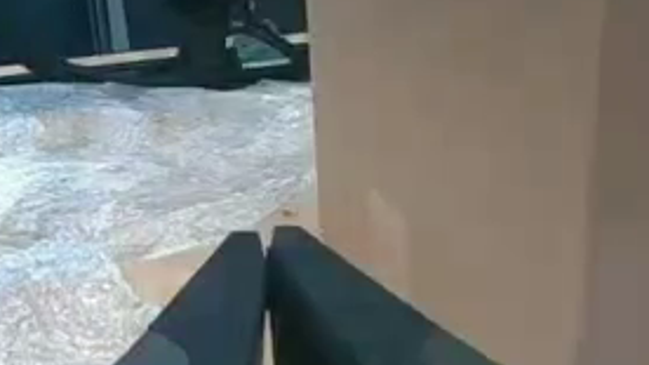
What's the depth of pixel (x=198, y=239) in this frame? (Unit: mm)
~469mm
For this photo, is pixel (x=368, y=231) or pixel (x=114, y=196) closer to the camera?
Pixel (x=368, y=231)
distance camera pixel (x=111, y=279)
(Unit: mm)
~433mm
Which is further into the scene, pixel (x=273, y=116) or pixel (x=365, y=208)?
Pixel (x=273, y=116)
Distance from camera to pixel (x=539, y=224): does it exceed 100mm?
Yes
